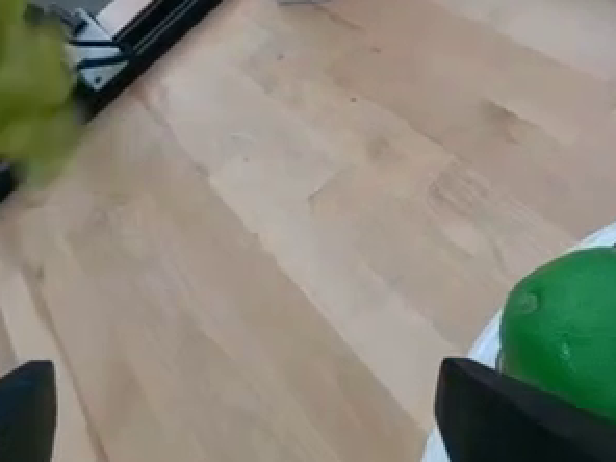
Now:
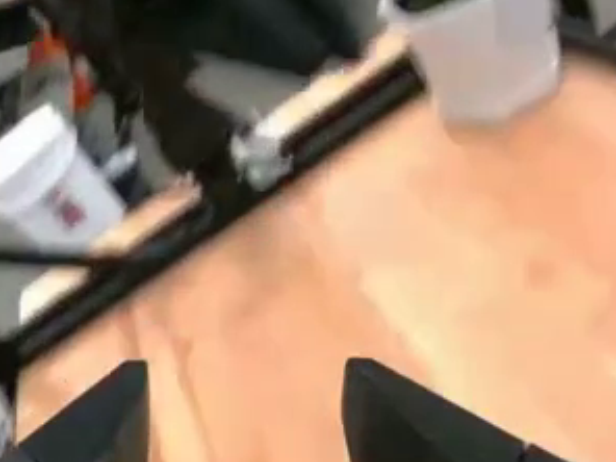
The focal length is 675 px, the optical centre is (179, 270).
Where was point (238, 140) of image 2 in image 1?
[73, 38]
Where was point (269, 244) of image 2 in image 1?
[114, 149]
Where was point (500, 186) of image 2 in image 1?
[337, 62]
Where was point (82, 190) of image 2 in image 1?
out of view
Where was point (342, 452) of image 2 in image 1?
[206, 358]
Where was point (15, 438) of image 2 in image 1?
out of view
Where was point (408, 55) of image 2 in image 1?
out of view
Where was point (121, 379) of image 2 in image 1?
on the gripper
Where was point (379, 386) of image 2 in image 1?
on the gripper
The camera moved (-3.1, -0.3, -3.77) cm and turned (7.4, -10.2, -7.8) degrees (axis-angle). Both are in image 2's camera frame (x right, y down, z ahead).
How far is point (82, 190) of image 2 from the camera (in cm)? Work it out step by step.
Match in image 1: out of view, so can't triangulate
Depth by eye ≈ 258.2 cm
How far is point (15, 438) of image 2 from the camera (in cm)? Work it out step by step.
Match in image 1: out of view, so can't triangulate
Depth by eye ≈ 77.9 cm
